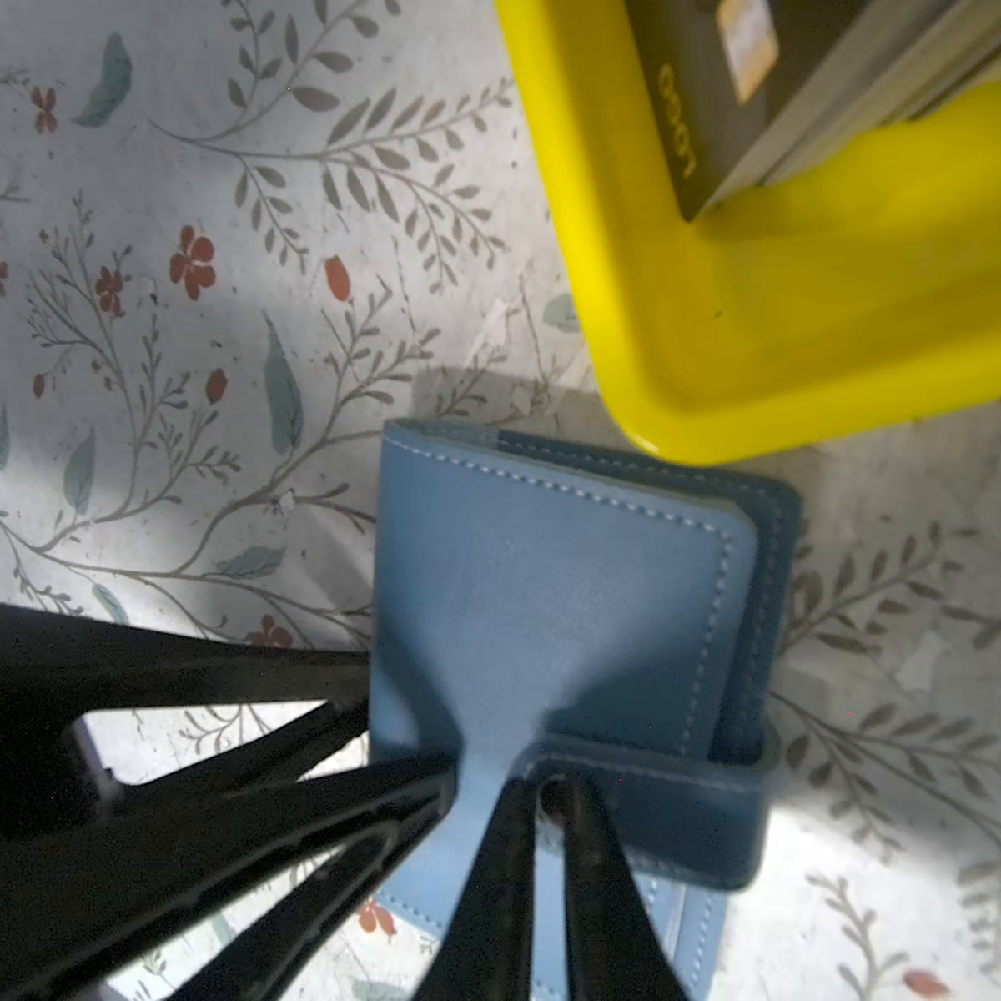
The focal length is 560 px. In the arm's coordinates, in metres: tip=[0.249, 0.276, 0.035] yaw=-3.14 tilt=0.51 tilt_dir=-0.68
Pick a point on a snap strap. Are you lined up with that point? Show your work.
Snap strap: at (686, 797)
Spot straight below the gripper: (558, 811)
Gap right in the picture ≈ 0.021 m
Gap up in the picture ≈ 0.006 m
Picture right, in the arm's axes = (cos(yaw), sin(yaw)) = (cos(-3.14), sin(-3.14)) = (-1.000, -0.002)
Picture up, in the arm's axes = (-sin(yaw), cos(yaw)) = (0.002, -1.000)
Move = gap right × picture right + gap up × picture up = 0.021 × (-1.000, -0.002) + 0.006 × (0.002, -1.000) = (-0.021, -0.006) m
Target = tip + move = (0.249, 0.276) + (-0.021, -0.006) = (0.228, 0.270) m
Distance to move = √((-0.021)² + (-0.006)²) = 0.022 m
Lined up (within 0.02 m)? 0.022 ≥ 0.02, so no
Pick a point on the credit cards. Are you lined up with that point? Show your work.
Credit cards: at (709, 95)
Spot straight below the gripper: (558, 811)
Gap right in the picture ≈ 0.020 m
Gap up in the picture ≈ 0.102 m
Picture right, in the arm's axes = (cos(yaw), sin(yaw)) = (cos(-3.14), sin(-3.14)) = (-1.000, -0.002)
Picture up, in the arm's axes = (-sin(yaw), cos(yaw)) = (0.002, -1.000)
Move = gap right × picture right + gap up × picture up = 0.020 × (-1.000, -0.002) + 0.102 × (0.002, -1.000) = (-0.020, -0.102) m
Target = tip + move = (0.249, 0.276) + (-0.020, -0.102) = (0.229, 0.174) m
Distance to move = √((-0.020)² + (-0.102)²) = 0.104 m
Lined up (within 0.02 m)? 0.104 ≥ 0.02, so no
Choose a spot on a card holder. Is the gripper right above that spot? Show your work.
Card holder: at (560, 606)
Spot straight below the gripper: (558, 811)
Gap right in the picture ≈ -0.002 m
Gap up in the picture ≈ 0.032 m
Picture right, in the arm's axes = (cos(yaw), sin(yaw)) = (cos(-3.14), sin(-3.14)) = (-1.000, -0.002)
Picture up, in the arm's axes = (-sin(yaw), cos(yaw)) = (0.002, -1.000)
Move = gap right × picture right + gap up × picture up = -0.002 × (-1.000, -0.002) + 0.032 × (0.002, -1.000) = (0.002, -0.032) m
Target = tip + move = (0.249, 0.276) + (0.002, -0.032) = (0.251, 0.244) m
Distance to move = √(0.002² + (-0.032)²) = 0.032 m
Lined up (within 0.02 m)? 0.032 ≥ 0.02, so no
